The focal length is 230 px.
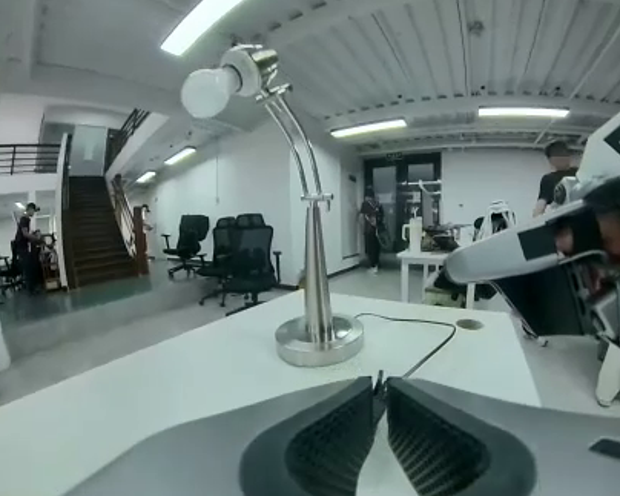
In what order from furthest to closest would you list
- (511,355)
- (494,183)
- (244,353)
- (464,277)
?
1. (494,183)
2. (244,353)
3. (511,355)
4. (464,277)

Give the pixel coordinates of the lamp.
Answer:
(306,185)

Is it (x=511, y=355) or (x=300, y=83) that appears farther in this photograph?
(x=300, y=83)

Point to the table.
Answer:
[118,409]

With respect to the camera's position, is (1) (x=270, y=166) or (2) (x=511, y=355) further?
(1) (x=270, y=166)

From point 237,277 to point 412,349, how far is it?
8.282ft

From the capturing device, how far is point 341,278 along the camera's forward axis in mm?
4143

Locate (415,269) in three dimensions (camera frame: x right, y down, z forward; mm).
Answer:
(1892, 383, 3891)

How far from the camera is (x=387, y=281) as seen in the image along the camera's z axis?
370.1 cm

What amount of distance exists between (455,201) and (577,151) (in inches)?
108.85

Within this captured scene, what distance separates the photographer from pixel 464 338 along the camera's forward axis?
0.325 meters

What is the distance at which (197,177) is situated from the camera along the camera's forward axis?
189.45 inches

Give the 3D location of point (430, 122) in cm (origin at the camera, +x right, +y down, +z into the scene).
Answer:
(188.2, -218.6, 328.9)

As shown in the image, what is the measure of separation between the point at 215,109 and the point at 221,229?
3377mm

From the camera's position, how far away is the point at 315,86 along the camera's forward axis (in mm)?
2820

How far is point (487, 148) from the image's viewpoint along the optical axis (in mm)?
3443

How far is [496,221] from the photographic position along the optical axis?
55.85 inches

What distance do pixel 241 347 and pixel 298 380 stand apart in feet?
0.482

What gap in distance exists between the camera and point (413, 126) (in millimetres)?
3492
